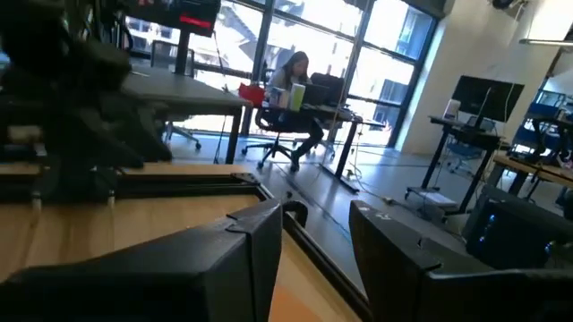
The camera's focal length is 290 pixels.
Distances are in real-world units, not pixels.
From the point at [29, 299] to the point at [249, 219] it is 0.05m.
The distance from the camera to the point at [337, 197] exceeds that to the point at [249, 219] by 2.78m.
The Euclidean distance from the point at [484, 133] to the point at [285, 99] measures 1.83m.
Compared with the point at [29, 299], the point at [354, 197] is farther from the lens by 2.91m.
